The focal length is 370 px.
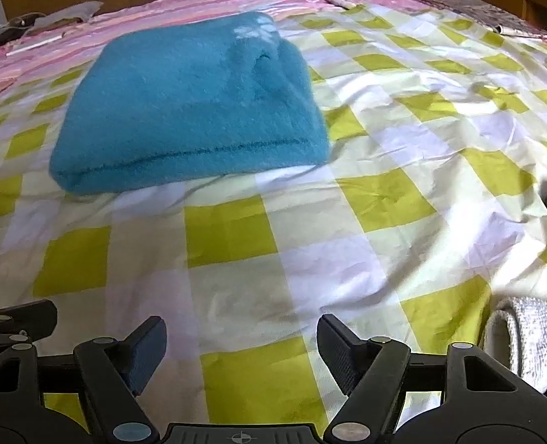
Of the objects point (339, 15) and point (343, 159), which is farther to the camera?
point (339, 15)

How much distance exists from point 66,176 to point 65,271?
3.32 inches

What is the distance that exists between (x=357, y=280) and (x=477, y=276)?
72 millimetres

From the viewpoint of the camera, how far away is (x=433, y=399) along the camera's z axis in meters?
0.132

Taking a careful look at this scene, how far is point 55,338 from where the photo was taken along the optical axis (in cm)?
18.7

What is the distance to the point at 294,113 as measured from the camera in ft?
0.845

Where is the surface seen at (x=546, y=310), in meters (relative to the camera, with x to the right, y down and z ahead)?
(0.146, 0.045, 0.155)

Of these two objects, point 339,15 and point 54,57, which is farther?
point 54,57

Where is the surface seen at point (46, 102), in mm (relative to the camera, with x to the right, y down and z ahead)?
(-335, -184, 462)

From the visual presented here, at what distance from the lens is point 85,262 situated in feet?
0.751

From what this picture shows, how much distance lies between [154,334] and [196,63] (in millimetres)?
262

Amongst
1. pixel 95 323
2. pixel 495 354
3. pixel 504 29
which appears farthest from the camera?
pixel 504 29

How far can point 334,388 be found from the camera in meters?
0.164

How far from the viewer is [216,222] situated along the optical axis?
0.247 metres

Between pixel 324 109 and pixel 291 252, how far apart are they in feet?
0.583

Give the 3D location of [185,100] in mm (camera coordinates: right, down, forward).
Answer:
(-67, -95, 275)

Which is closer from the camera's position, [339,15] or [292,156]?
[292,156]

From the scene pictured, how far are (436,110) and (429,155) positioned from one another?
0.085 meters

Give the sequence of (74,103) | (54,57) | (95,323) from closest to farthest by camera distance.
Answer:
1. (95,323)
2. (74,103)
3. (54,57)

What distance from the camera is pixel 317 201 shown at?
253mm

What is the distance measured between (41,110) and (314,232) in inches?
17.44

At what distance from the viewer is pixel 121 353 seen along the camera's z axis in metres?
0.088

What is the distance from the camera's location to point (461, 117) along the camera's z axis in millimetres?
320
